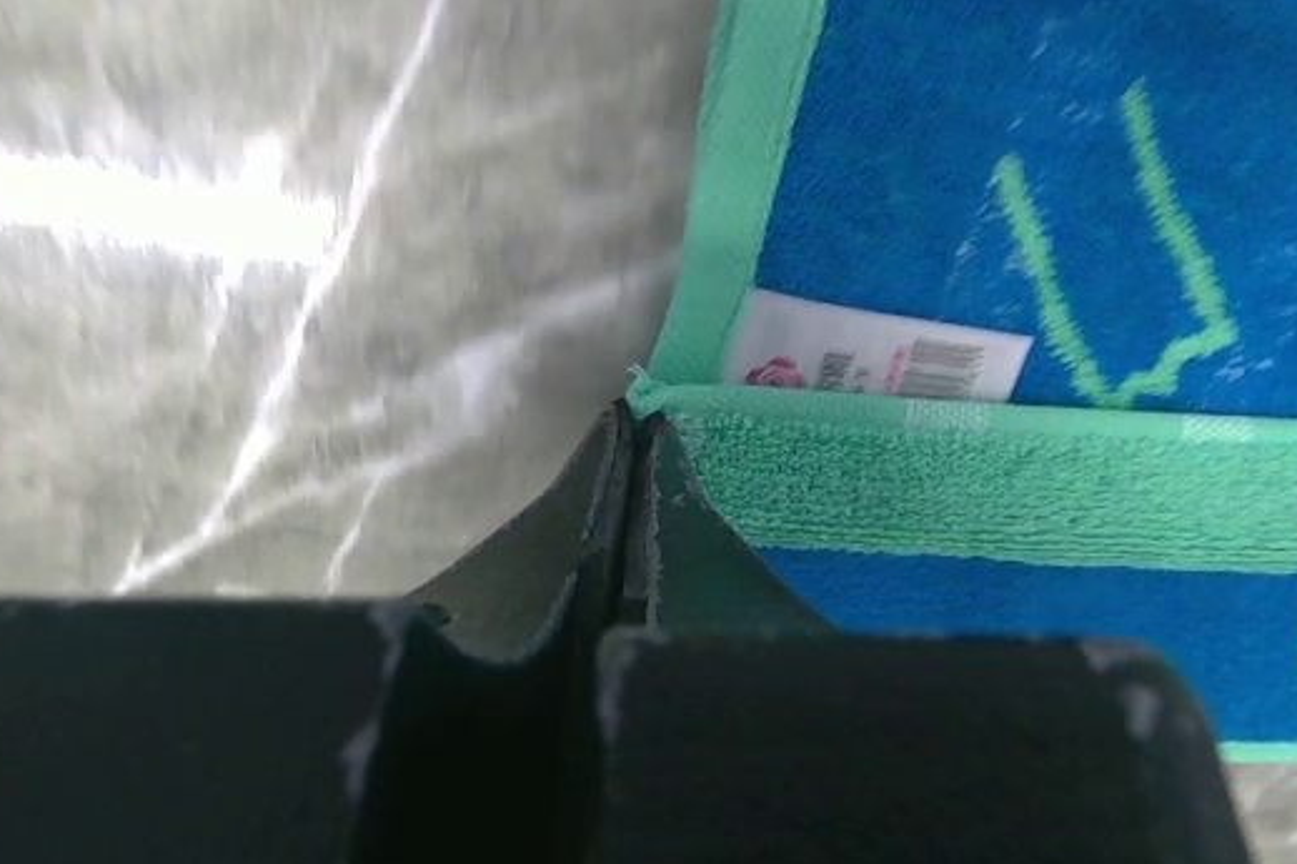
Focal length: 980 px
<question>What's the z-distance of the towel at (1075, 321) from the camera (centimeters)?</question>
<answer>16.5</answer>
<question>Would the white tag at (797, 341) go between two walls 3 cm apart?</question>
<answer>yes</answer>
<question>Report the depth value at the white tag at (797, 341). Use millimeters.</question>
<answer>159</answer>
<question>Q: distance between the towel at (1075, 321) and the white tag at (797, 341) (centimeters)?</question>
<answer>4.8</answer>
